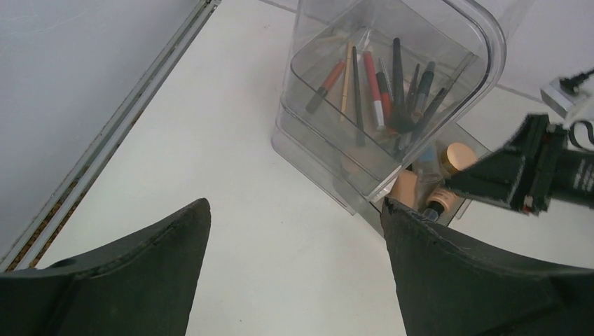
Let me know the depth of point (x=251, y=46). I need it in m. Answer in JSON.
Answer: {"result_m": 0.570}
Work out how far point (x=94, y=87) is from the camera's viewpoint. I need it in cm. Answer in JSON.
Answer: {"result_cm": 44.4}
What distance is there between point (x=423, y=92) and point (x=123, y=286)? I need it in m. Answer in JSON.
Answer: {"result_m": 0.439}
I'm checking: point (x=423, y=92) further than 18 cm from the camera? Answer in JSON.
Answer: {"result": true}
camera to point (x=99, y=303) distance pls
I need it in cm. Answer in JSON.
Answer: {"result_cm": 6.6}
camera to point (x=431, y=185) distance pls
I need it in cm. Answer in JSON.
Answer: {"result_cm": 46.8}
